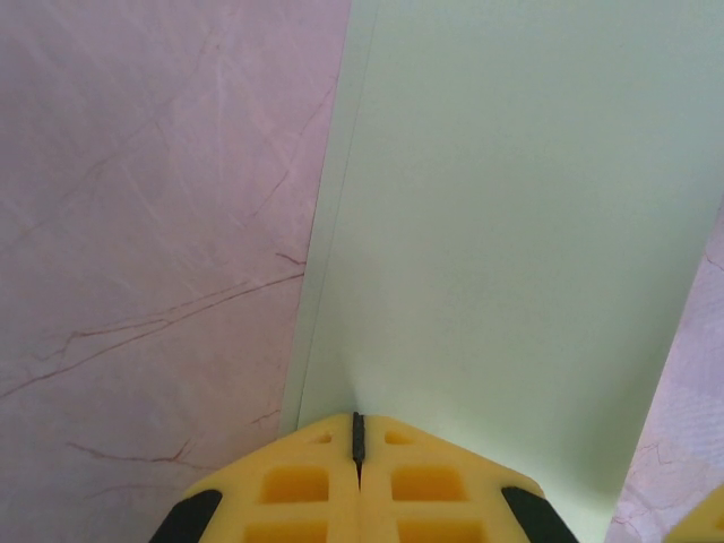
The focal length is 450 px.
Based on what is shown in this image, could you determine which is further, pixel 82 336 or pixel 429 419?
pixel 429 419

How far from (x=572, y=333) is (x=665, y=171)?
0.06 meters

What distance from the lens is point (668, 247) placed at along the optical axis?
5.93 inches

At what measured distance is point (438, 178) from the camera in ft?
0.29

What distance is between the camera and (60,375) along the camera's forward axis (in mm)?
62

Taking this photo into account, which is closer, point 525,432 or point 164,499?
point 164,499

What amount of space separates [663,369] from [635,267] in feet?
0.21

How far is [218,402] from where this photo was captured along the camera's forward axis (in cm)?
7.6

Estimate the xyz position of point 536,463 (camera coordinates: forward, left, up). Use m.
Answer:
(0.140, -0.057, -0.060)

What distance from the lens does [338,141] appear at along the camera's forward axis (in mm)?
76

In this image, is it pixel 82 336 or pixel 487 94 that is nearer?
pixel 82 336

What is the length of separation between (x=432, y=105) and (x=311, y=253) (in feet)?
0.12

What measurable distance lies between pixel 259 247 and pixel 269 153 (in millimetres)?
15

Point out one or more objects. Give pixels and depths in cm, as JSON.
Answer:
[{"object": "sheet", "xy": [509, 226], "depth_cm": 10.2}]

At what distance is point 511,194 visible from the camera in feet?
0.33

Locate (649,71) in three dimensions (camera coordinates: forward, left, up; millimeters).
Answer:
(115, -77, 53)

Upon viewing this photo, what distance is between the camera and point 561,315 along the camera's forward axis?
0.12 m

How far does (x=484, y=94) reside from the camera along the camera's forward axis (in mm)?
88
